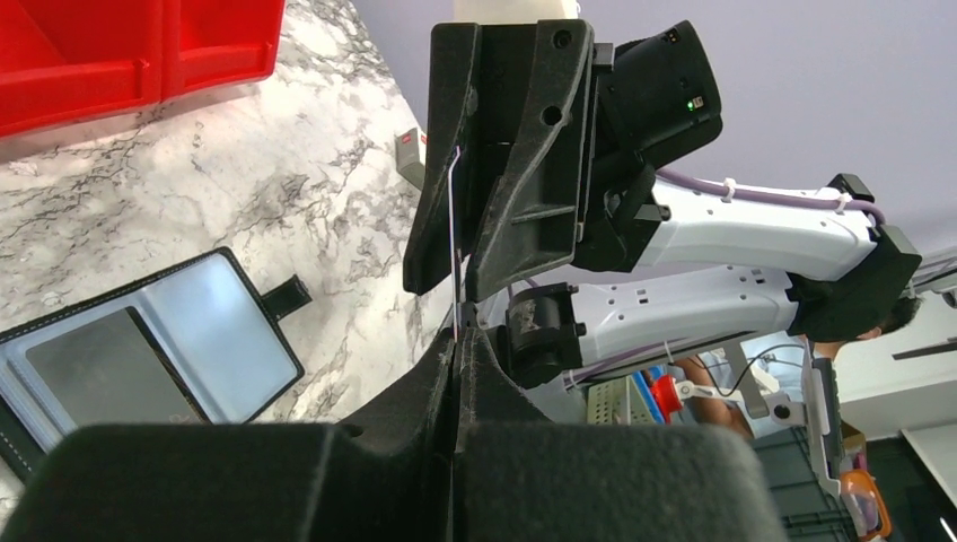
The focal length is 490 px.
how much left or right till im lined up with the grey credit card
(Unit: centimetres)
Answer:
17.3cm left
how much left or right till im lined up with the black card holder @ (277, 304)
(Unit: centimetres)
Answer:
13.7cm left
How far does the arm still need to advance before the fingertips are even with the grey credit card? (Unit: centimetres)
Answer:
about 3.4cm
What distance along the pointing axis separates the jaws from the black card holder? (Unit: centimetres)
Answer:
about 12.6cm
